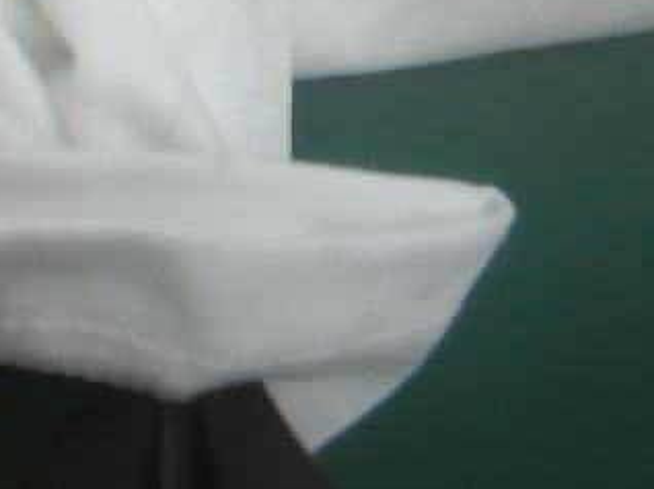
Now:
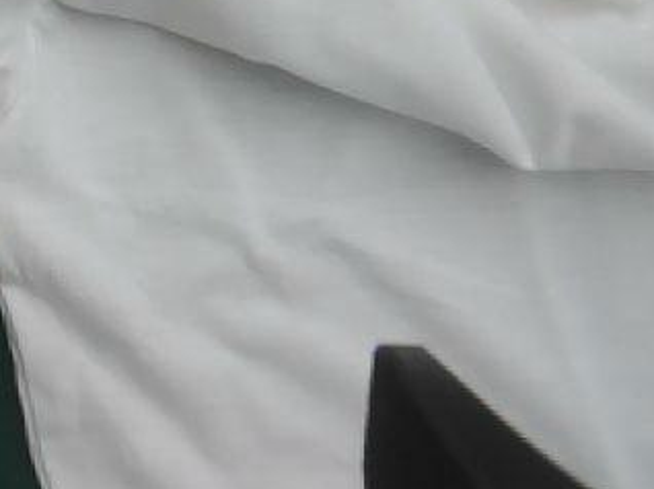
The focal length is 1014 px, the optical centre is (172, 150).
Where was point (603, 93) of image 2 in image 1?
out of view
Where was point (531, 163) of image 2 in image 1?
out of view
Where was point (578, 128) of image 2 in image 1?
out of view
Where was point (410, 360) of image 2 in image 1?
on the gripper
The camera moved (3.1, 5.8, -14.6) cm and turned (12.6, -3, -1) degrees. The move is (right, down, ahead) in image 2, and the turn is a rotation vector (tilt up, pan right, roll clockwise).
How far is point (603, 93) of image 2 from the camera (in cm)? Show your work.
Match in image 1: out of view, so can't triangulate
Depth by eye ≈ 31.7 cm
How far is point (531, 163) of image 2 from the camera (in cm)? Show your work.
Match in image 1: out of view, so can't triangulate
Depth by eye ≈ 31.3 cm
